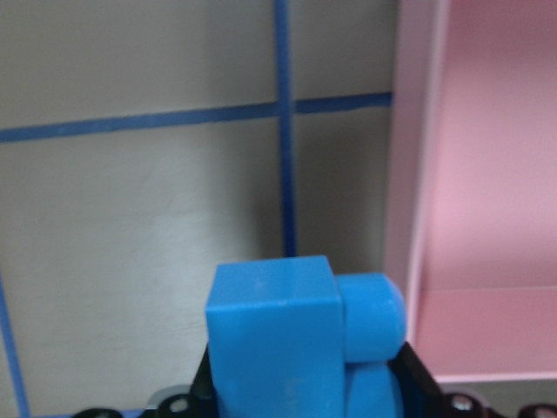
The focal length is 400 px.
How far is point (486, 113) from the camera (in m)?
0.291
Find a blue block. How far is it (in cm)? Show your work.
Location: (273, 311)
Endpoints: (209, 340), (343, 336)
Size in the image = √((343 − 209)² + (340 − 336)²) = 134 px
Real size ≈ 3.8 cm
Distance = focal length × real size / size in the image = 400 × 3.8 / 134 = 11.3 cm
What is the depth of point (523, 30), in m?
0.280
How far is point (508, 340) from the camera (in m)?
0.273
